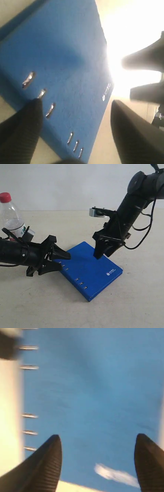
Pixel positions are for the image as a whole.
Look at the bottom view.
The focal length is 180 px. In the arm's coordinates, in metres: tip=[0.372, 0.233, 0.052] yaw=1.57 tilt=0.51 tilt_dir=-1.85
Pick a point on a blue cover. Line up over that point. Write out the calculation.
Blue cover: at (98, 384)
Spot straight below the gripper: (124, 422)
Error right in the image ~ -0.029 m
Error up in the image ~ 0.033 m
Image right, in the arm's axes = (cos(yaw), sin(yaw)) = (cos(1.57), sin(1.57)) = (0.001, 1.000)
Image up, in the arm's axes = (-sin(yaw), cos(yaw)) = (-1.000, 0.001)
Move = error right * image right + error up * image up = -0.029 * (0.001, 1.000) + 0.033 * (-1.000, 0.001) = (-0.033, -0.029) m
New position = tip + move = (0.372, 0.233) + (-0.033, -0.029) = (0.339, 0.204) m
Distance to move = sqrt((-0.033)**2 + (-0.029)**2) = 0.044 m
Already lined up (within 0.02 m)? 0.044 >= 0.02, so no
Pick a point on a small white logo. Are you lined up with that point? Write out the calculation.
Small white logo: at (114, 474)
Spot straight below the gripper: (124, 422)
Error right in the image ~ -0.008 m
Error up in the image ~ -0.058 m
Image right, in the arm's axes = (cos(yaw), sin(yaw)) = (cos(1.57), sin(1.57)) = (0.001, 1.000)
Image up, in the arm's axes = (-sin(yaw), cos(yaw)) = (-1.000, 0.001)
Move = error right * image right + error up * image up = -0.008 * (0.001, 1.000) + (-0.058) * (-1.000, 0.001) = (0.058, -0.008) m
New position = tip + move = (0.372, 0.233) + (0.058, -0.008) = (0.430, 0.225) m
Distance to move = sqrt(0.058**2 + (-0.008)**2) = 0.059 m
Lined up (within 0.02 m)? 0.059 >= 0.02, so no
